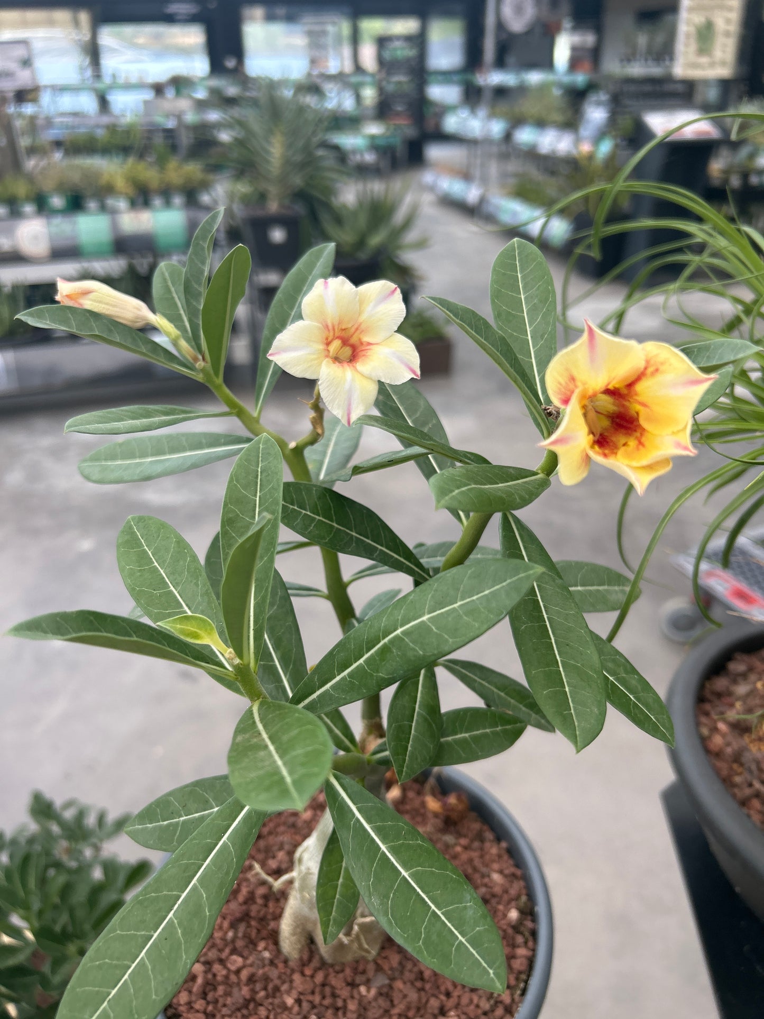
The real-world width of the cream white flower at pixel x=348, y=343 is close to 5.4 centimetres.
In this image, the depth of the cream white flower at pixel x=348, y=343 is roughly 46.9 centimetres.
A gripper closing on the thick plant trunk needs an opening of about 4.8 centimetres.
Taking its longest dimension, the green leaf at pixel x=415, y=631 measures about 11.1 centimetres.
